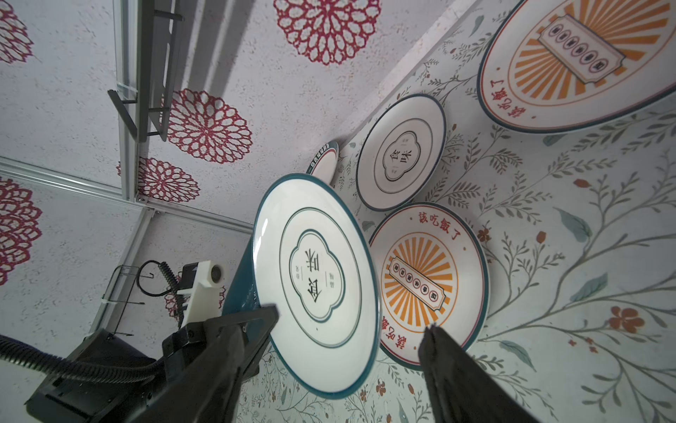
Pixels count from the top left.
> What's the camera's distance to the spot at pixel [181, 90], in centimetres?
roughly 48.5 centimetres
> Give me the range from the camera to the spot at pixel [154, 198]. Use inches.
roughly 30.6 inches
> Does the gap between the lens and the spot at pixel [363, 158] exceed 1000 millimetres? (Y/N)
N
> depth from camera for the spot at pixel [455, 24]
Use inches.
roughly 14.9 inches
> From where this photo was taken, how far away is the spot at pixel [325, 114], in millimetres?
roughly 541 millimetres
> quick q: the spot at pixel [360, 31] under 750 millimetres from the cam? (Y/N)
Y
